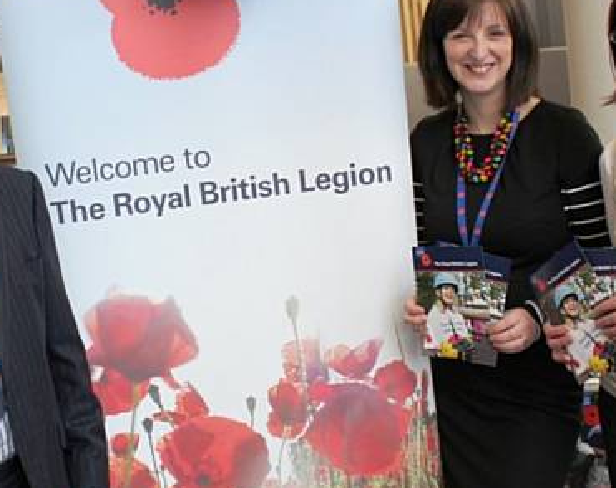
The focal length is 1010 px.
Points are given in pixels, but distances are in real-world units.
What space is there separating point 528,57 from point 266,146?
60cm

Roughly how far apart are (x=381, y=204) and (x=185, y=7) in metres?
0.62

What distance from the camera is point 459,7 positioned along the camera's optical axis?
214 cm

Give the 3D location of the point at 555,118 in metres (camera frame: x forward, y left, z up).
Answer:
(2.17, -0.53, 0.27)

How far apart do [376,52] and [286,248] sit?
1.58 feet

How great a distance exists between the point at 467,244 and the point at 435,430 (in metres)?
0.47

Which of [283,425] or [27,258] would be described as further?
[283,425]

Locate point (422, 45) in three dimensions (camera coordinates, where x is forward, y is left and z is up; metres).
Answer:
(2.28, -0.26, 0.45)

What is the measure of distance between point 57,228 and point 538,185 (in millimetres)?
1053

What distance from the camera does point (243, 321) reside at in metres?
2.31

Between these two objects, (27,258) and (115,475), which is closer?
(27,258)

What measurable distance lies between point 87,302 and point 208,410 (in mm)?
373

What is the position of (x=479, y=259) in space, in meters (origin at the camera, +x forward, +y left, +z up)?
(2.08, -0.35, -0.03)

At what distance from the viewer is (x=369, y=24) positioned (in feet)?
7.35

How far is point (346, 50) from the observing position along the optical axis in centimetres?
224

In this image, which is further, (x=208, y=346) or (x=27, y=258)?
(x=208, y=346)

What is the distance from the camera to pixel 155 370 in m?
2.31

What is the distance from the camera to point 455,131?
2278 millimetres

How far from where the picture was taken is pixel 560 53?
7.81m

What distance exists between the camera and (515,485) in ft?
7.44

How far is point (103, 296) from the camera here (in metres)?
2.27
